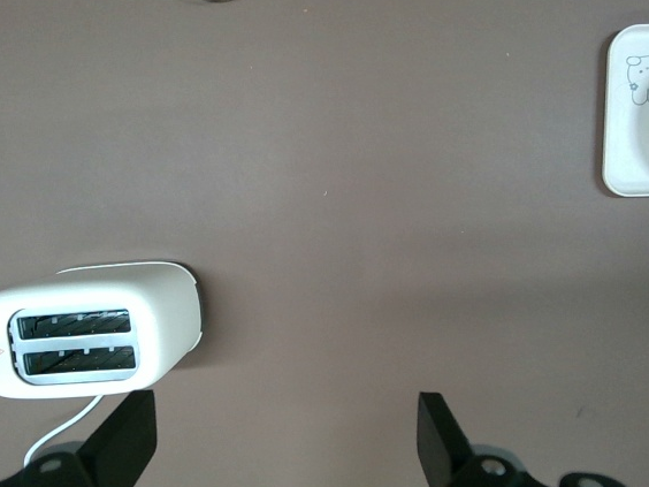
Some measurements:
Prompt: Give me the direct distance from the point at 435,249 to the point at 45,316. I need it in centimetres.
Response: It's about 50.6 centimetres.

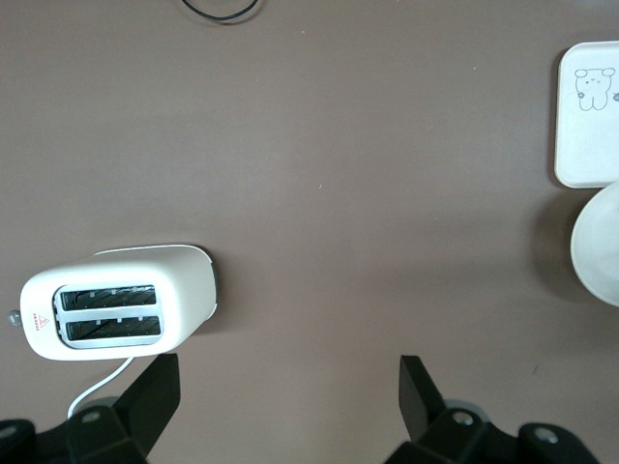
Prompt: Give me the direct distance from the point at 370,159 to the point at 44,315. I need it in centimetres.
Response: It's about 51.8 centimetres.

